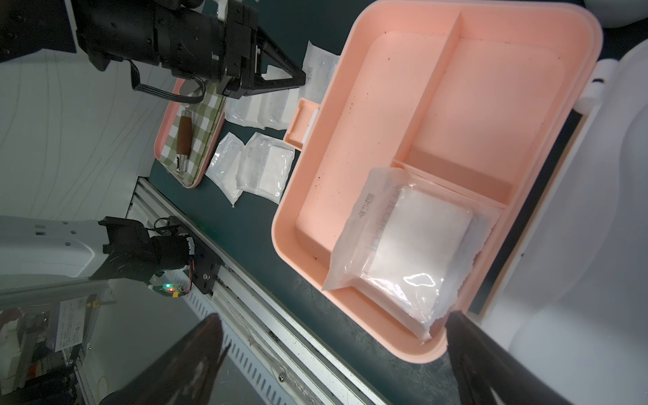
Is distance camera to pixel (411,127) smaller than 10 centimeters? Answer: no
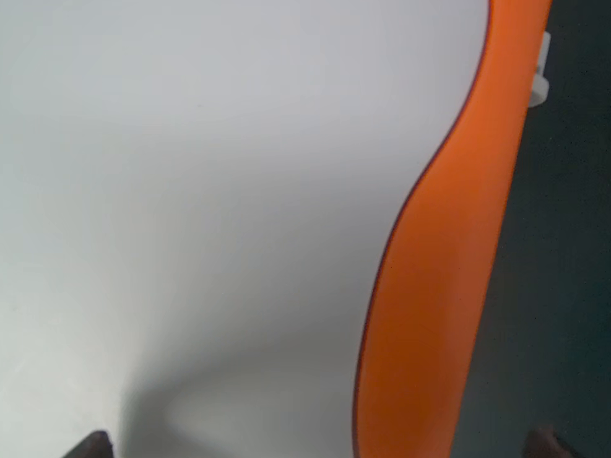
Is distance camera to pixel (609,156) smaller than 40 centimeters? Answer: yes
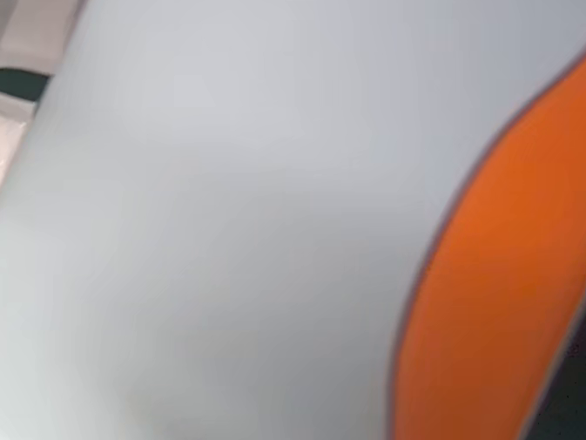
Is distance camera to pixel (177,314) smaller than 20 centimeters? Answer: yes
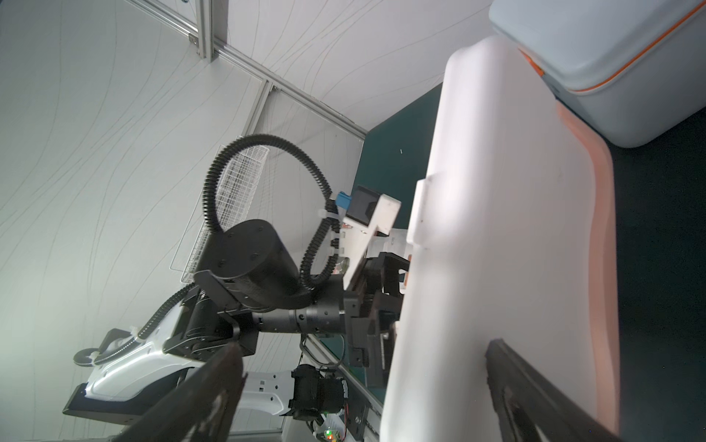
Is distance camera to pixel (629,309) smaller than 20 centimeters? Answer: no
